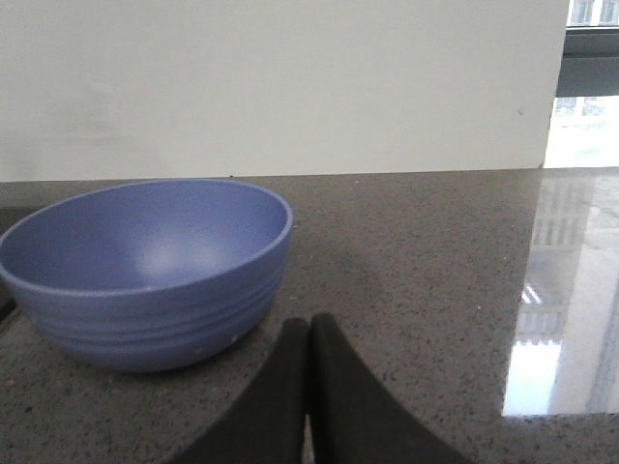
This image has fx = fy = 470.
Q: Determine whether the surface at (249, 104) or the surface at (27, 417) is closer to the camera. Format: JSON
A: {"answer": "surface at (27, 417)"}
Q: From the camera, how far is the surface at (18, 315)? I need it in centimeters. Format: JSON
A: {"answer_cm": 31.1}
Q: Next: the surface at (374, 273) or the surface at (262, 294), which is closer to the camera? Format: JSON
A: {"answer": "surface at (262, 294)"}
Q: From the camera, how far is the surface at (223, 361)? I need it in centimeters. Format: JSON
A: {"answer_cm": 26.0}
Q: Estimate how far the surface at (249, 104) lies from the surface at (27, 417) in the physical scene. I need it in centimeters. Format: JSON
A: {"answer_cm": 38.9}
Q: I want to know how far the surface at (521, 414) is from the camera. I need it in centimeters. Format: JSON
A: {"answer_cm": 22.5}
